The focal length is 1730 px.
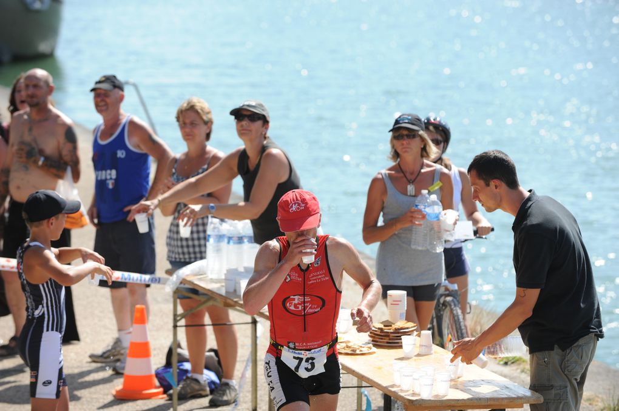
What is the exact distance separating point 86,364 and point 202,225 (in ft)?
6.99

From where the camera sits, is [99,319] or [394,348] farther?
[99,319]

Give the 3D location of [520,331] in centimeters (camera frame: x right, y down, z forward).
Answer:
(109, 65, 891)

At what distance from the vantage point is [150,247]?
1530 cm

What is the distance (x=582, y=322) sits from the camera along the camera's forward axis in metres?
8.56

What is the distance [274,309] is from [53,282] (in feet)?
8.08

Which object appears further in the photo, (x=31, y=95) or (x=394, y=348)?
(x=31, y=95)

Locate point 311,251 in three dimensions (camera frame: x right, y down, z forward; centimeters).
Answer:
(1, 23, 855)

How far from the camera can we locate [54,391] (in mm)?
10711

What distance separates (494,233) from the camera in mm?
34969

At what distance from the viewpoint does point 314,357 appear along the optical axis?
29.3 ft

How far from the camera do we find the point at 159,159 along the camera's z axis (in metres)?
15.4

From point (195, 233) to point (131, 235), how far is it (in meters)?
1.16

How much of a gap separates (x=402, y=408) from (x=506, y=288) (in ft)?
54.1

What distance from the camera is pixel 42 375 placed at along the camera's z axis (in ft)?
35.1

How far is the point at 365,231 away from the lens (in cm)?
1225

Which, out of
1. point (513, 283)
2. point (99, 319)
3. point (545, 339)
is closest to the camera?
point (545, 339)

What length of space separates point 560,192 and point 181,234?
27.6m

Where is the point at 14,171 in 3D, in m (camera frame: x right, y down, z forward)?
(-2.72, -0.31, 15.94)

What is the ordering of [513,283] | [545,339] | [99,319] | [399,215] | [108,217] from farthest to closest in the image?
[513,283]
[99,319]
[108,217]
[399,215]
[545,339]

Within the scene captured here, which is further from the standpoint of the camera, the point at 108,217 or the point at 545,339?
the point at 108,217

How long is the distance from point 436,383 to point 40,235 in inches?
137

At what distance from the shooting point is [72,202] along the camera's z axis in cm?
1119
